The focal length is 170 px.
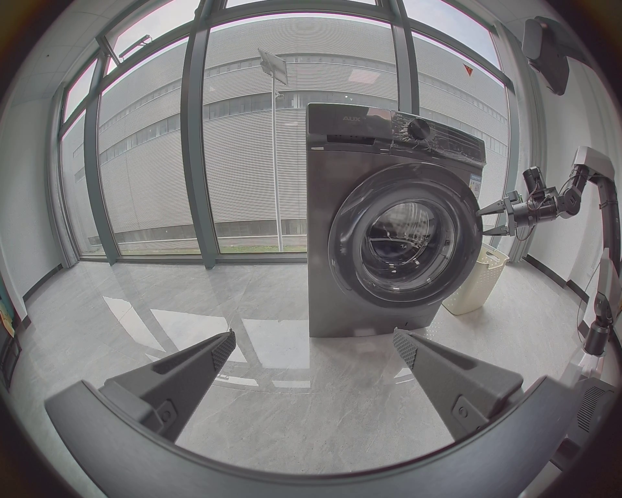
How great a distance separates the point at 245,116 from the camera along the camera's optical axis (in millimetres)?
907

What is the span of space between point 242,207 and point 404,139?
3.702ft

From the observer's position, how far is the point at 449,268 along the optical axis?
1.717ft

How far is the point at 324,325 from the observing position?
2.096ft

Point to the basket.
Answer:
[481,281]

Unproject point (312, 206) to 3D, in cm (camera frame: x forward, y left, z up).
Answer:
(44.0, -0.5, 11.0)

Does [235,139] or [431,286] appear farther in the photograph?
[235,139]

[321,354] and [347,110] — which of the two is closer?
[347,110]

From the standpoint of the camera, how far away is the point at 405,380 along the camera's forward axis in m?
0.479

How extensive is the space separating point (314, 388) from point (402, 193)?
696mm

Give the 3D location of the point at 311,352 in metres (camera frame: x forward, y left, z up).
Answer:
(0.627, -0.005, -0.432)

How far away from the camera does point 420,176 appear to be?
39.7 centimetres

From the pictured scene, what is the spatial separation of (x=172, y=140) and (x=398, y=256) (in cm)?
159.4

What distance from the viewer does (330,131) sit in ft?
1.140

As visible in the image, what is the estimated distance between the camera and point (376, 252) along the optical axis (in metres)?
0.508

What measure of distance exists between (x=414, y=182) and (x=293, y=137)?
0.895m

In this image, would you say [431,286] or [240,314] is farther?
[240,314]

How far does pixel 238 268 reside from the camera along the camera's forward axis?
123.6cm
